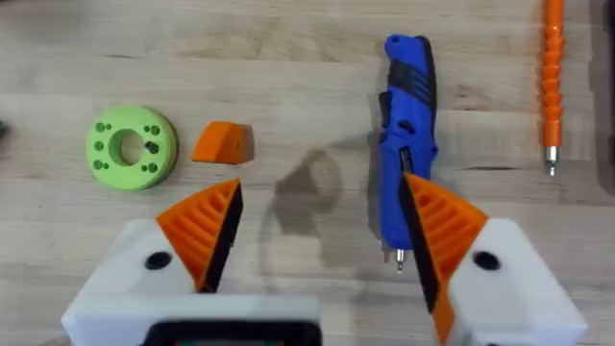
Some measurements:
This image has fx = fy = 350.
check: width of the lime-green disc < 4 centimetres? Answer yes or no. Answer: No.
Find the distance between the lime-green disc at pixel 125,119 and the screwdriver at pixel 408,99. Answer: 28.3 centimetres or so.
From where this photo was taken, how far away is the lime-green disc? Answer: I'd say 35.9 centimetres.
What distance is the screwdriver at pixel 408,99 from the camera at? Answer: Somewhere near 33.0 centimetres.
